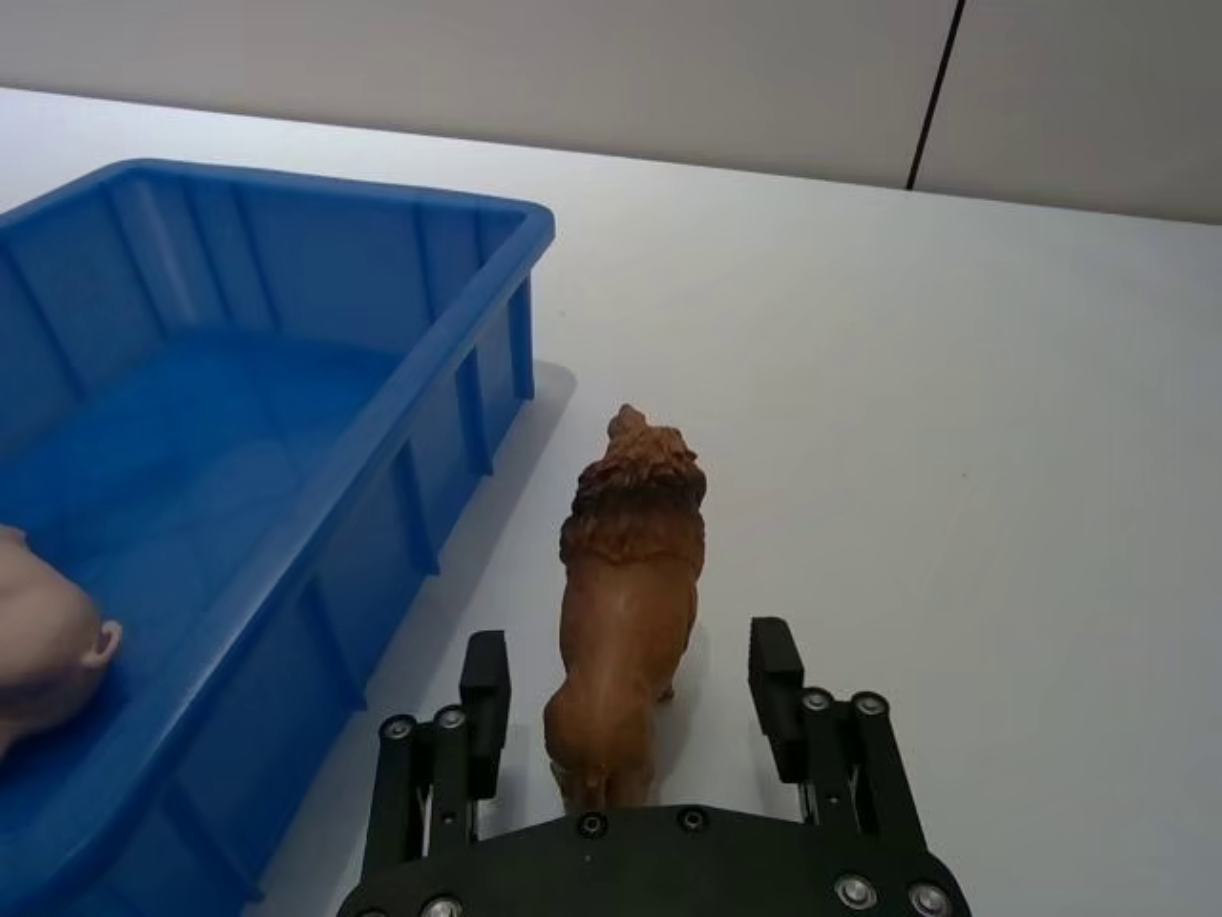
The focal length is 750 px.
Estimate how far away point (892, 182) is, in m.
0.50
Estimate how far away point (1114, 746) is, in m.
0.20
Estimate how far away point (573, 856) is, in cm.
10.6
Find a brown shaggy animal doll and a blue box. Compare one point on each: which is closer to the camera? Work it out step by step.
Brown shaggy animal doll: pixel (634, 530), depth ~ 16.5 cm
Blue box: pixel (264, 371), depth ~ 30.8 cm
Depths: 16.5 < 30.8
Closer: brown shaggy animal doll
